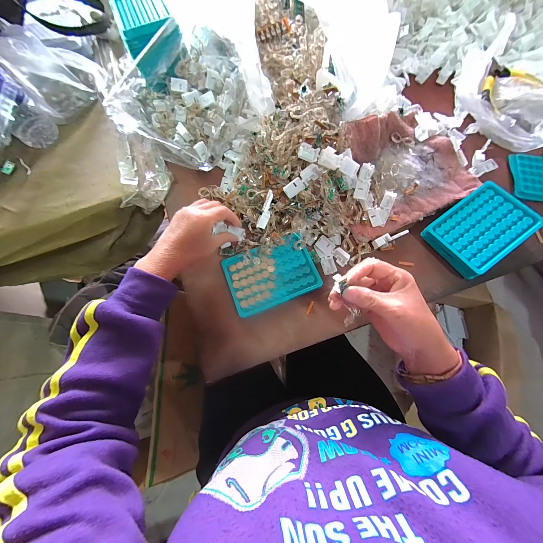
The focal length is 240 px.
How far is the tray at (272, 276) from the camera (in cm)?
35.7
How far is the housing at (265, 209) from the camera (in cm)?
34.4
